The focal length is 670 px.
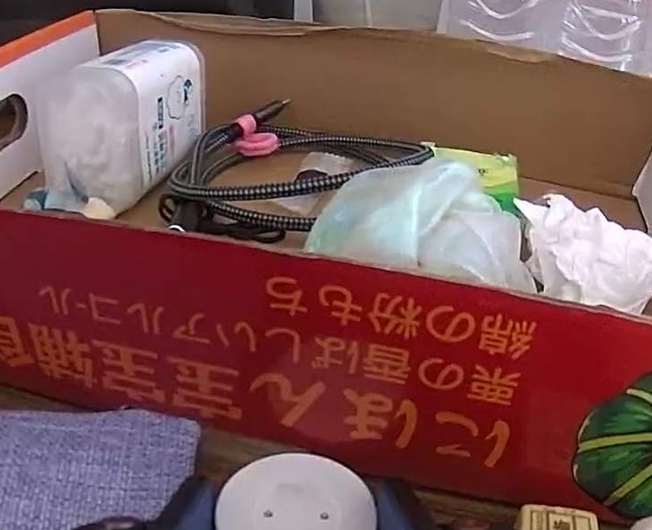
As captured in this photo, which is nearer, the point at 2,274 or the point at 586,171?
the point at 2,274

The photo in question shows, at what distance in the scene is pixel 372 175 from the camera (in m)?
0.210

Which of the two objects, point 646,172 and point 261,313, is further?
point 646,172

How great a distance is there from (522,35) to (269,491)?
12.90 inches

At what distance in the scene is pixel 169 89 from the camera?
295 millimetres

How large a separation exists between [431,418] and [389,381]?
16mm

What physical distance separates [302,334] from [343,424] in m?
0.030

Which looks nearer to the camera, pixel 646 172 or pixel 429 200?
pixel 429 200

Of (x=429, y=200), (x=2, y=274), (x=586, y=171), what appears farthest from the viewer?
(x=586, y=171)

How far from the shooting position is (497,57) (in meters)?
0.325

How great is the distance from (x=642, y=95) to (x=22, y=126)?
31.6 cm

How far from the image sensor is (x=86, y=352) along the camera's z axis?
0.176 meters

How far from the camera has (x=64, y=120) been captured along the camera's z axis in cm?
26.8

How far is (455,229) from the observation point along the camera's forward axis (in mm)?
189

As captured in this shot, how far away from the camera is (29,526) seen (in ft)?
0.481

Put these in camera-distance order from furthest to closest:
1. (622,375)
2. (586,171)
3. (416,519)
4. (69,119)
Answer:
(586,171) → (69,119) → (622,375) → (416,519)

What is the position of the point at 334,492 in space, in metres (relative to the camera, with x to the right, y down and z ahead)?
(0.002, 0.053, 0.150)

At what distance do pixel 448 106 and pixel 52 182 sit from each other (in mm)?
202

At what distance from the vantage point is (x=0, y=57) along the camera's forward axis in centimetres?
28.7

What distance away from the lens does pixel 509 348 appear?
14.2 cm

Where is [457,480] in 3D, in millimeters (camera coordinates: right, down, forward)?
(36, 57, 171)

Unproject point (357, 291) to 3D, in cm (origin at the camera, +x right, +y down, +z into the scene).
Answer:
(0.7, 0.6, 14.3)

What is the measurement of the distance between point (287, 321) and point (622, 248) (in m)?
0.144
